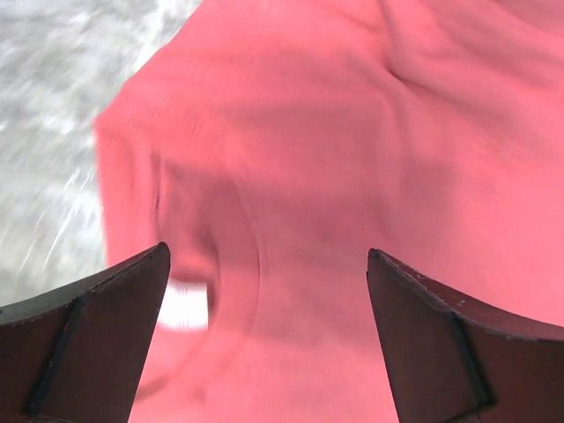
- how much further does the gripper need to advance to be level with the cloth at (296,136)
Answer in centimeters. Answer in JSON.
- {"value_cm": 5.4}
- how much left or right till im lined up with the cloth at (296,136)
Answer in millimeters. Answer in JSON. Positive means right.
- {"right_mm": 13}
